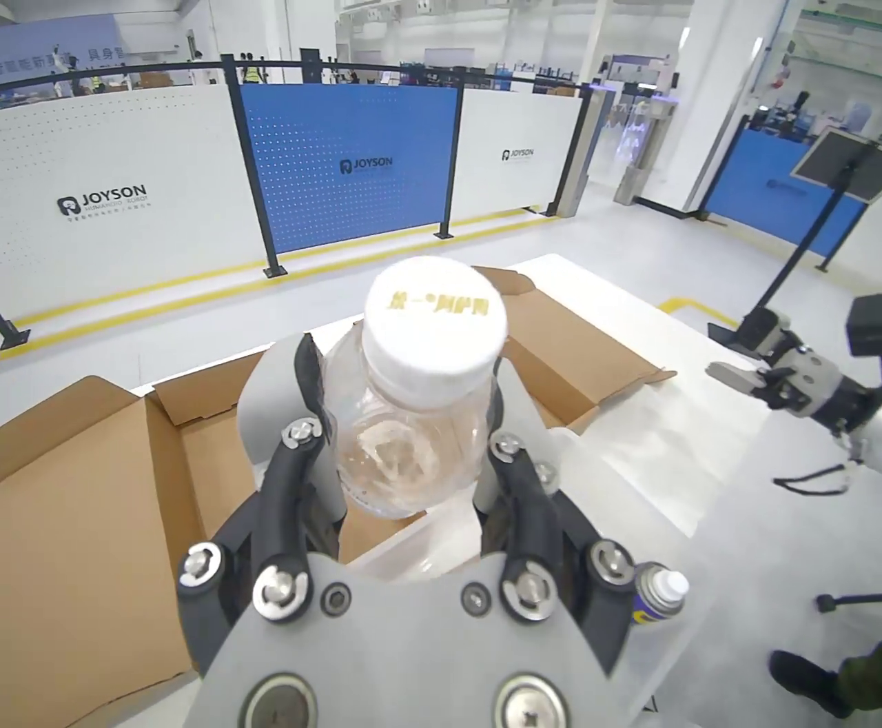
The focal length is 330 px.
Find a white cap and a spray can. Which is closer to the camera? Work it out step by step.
White cap: at (436, 325), depth ~ 8.3 cm
Spray can: at (663, 590), depth ~ 24.9 cm
Depths: 8.3 < 24.9
Answer: white cap
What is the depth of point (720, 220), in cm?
376.2
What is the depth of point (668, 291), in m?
2.465
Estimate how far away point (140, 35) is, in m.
1.383
